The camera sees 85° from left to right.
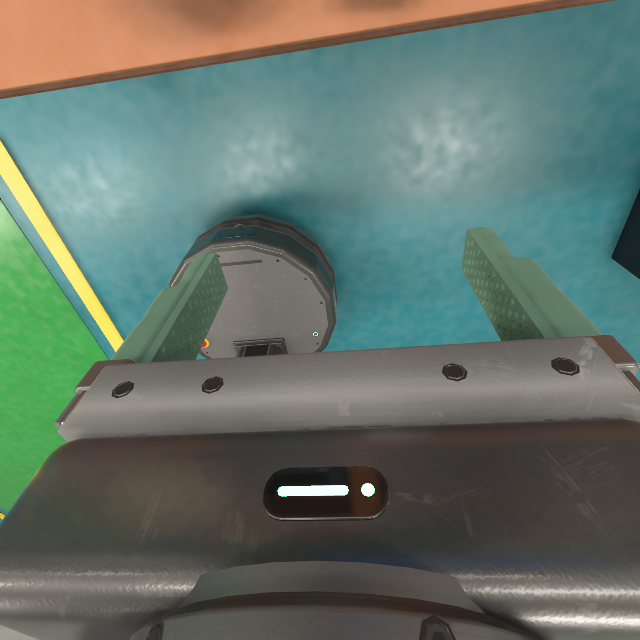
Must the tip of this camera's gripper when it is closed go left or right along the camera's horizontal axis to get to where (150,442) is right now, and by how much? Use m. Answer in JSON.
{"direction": "left", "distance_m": 0.040}

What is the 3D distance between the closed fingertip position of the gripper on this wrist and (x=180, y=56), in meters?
0.283

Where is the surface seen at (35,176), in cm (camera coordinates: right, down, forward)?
(-93.2, -47.0, 114.8)

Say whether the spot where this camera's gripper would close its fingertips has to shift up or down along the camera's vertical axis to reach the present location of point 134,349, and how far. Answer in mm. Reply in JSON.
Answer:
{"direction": "down", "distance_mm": 37}

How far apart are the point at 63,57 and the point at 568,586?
457 mm

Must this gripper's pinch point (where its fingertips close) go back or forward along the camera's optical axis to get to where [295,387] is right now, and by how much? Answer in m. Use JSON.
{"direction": "back", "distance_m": 0.089}

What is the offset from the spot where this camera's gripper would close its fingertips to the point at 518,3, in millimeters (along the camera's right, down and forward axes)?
(149, -224, 117)

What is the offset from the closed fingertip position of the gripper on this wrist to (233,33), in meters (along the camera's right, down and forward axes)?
(-0.082, -0.215, 0.135)

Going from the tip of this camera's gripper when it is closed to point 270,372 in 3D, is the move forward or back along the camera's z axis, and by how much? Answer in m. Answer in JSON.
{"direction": "back", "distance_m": 0.085}

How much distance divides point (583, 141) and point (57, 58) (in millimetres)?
1267

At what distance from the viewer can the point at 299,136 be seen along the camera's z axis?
1.046 m

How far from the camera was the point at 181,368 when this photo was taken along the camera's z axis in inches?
3.18

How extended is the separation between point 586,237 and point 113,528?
4.997 feet

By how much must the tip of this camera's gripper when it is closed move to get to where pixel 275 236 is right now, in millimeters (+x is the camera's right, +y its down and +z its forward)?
(-142, -223, 887)

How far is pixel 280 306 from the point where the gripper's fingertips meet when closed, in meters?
0.970

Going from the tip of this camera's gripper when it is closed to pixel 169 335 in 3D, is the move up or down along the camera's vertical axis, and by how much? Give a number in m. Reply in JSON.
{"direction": "down", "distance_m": 0.032}

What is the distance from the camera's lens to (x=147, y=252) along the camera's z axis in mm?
1303

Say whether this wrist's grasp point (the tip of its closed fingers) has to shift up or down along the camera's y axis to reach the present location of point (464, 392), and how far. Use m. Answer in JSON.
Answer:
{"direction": "down", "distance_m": 0.041}

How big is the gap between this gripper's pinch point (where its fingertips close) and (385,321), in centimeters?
132.3

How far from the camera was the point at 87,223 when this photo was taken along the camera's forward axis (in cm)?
124.1
